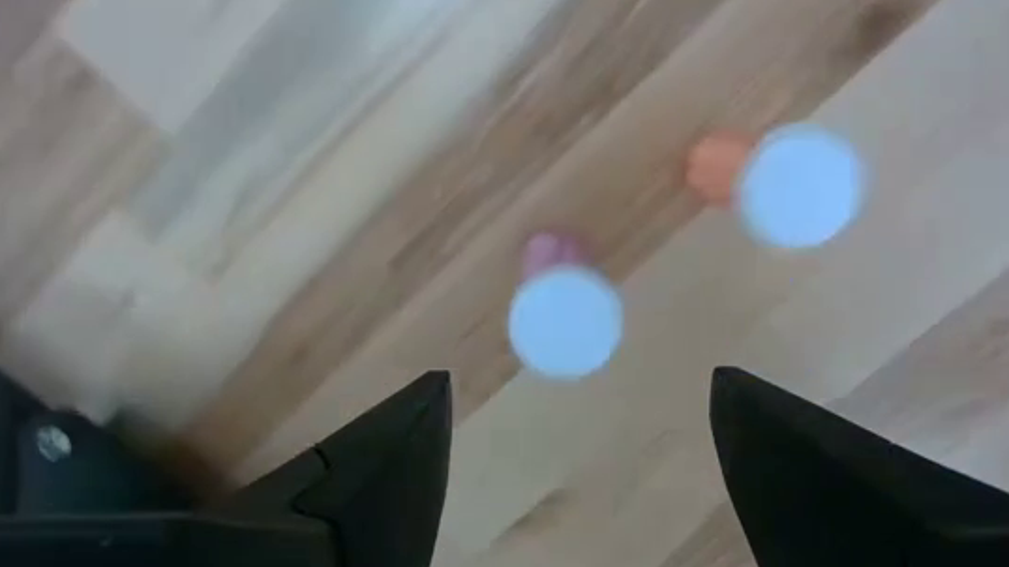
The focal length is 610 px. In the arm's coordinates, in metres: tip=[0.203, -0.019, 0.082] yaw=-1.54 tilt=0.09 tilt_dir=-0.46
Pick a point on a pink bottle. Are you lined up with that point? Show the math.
Pink bottle: pixel (565, 320)
Where the gripper would land: (563, 334)
Error right in the picture ≈ 0.001 m
Error up in the picture ≈ 0.003 m
Picture right, in the arm's axes = (cos(yaw), sin(yaw)) = (cos(-1.54), sin(-1.54)) = (0.031, -1.000)
Picture up, in the arm's axes = (-sin(yaw), cos(yaw)) = (1.000, 0.031)
Move = error right * picture right + error up * picture up = 0.001 * (0.031, -1.000) + 0.003 * (1.000, 0.031) = (0.003, -0.001) m
Goal = tip + move = (0.203, -0.019) + (0.003, -0.001) = (0.206, -0.020) m
Length of the move = sqrt(0.003^2 + (-0.001)^2) = 0.003 m
Lined up (within 0.02 m)? 0.003 < 0.02, so yes
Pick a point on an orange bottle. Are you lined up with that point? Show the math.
Orange bottle: pixel (796, 186)
Where the gripper would land: (563, 334)
Error right in the picture ≈ 0.051 m
Error up in the picture ≈ 0.033 m
Picture right, in the arm's axes = (cos(yaw), sin(yaw)) = (cos(-1.54), sin(-1.54)) = (0.031, -1.000)
Picture up, in the arm's axes = (-sin(yaw), cos(yaw)) = (1.000, 0.031)
Move = error right * picture right + error up * picture up = 0.051 * (0.031, -1.000) + 0.033 * (1.000, 0.031) = (0.035, -0.050) m
Goal = tip + move = (0.203, -0.019) + (0.035, -0.050) = (0.238, -0.069) m
Length of the move = sqrt(0.035^2 + (-0.050)^2) = 0.061 m
Lined up (within 0.02 m)? 0.061 >= 0.02, so no
